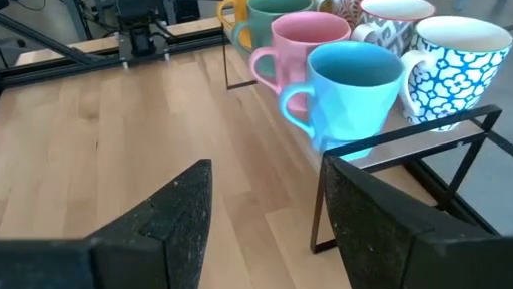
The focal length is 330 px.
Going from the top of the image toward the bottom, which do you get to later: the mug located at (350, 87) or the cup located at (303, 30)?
the mug
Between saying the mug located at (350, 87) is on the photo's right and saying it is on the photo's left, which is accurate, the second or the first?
the first
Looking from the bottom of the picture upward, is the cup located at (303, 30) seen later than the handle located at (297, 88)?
yes
